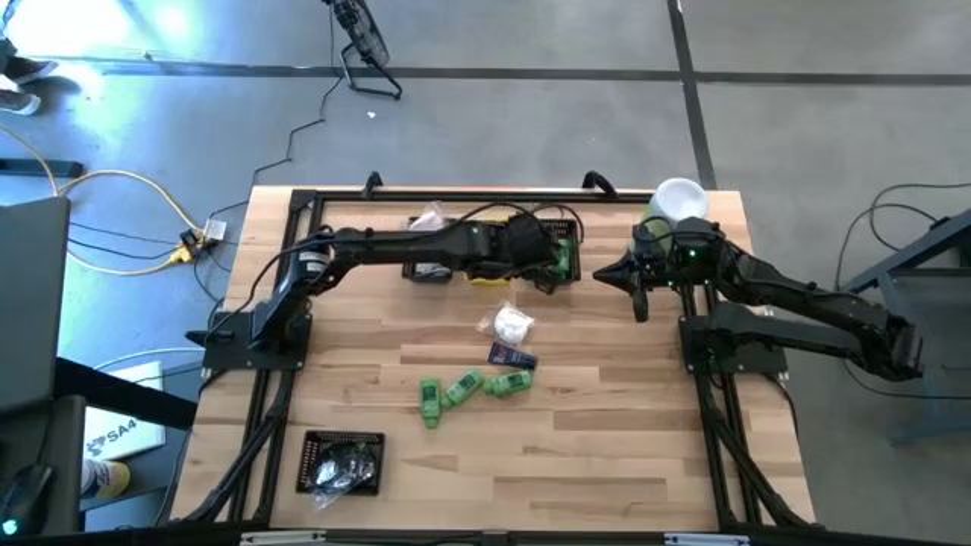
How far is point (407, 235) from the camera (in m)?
0.714
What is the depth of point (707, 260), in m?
0.774
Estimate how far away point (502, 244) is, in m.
0.749
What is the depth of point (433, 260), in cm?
72.9
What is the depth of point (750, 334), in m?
0.888
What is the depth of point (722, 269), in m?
0.773
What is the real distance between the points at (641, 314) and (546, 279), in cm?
17.0
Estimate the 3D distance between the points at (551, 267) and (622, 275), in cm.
12.8
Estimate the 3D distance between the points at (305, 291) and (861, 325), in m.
0.830
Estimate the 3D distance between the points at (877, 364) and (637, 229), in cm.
41.9
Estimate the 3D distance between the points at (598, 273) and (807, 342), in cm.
36.6
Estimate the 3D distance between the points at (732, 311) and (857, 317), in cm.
21.7
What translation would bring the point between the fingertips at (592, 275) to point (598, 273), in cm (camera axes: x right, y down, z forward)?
0.9, -0.3, -1.2
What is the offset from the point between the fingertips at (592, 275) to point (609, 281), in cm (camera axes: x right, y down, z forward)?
2.8, 1.1, -1.3
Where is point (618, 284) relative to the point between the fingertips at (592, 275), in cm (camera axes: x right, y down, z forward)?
4.3, 1.7, -1.9
